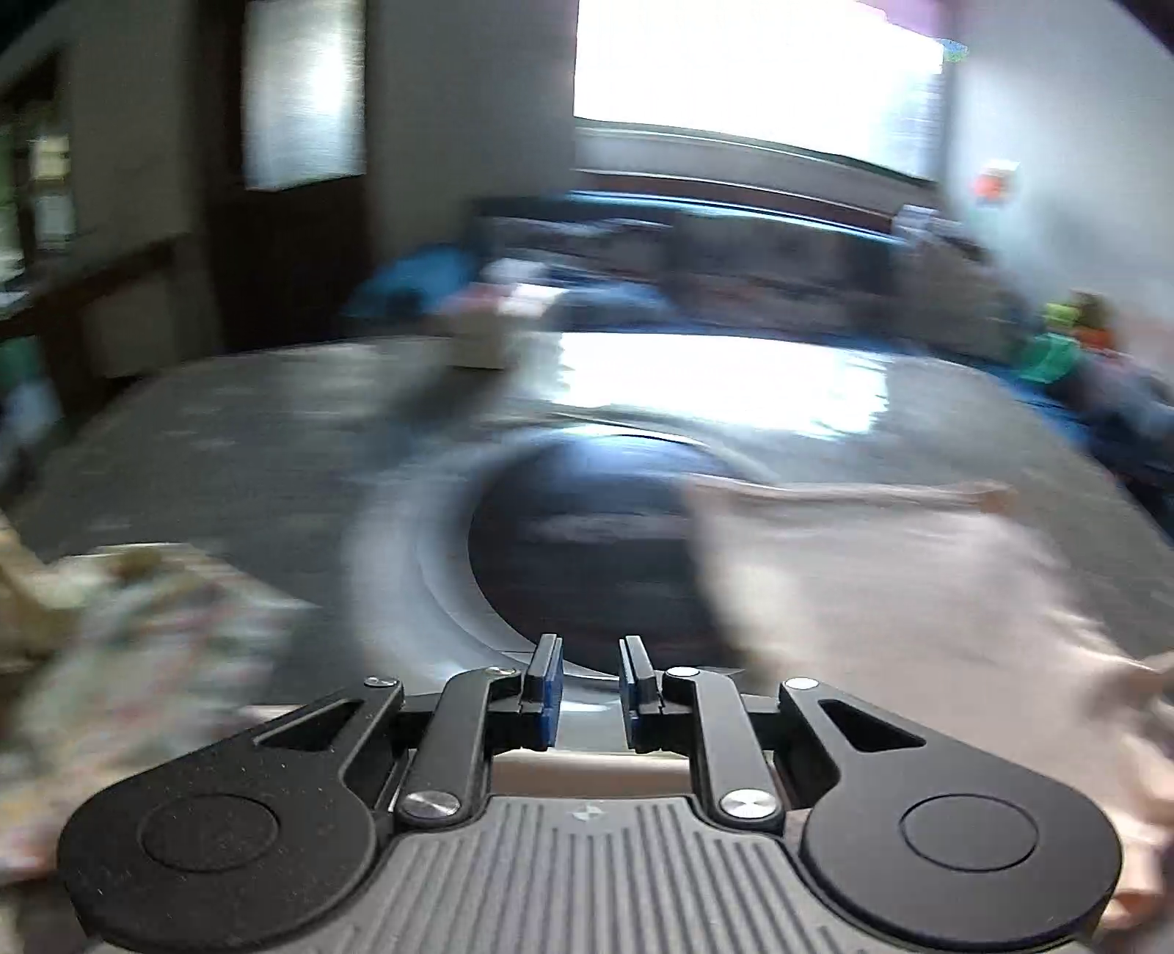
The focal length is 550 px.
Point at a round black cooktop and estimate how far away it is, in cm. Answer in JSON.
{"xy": [580, 531], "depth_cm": 33.6}
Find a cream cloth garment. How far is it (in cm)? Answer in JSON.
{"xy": [915, 601], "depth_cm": 28.1}
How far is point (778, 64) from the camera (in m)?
1.97
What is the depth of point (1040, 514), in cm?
36.8
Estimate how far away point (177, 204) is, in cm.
149.8
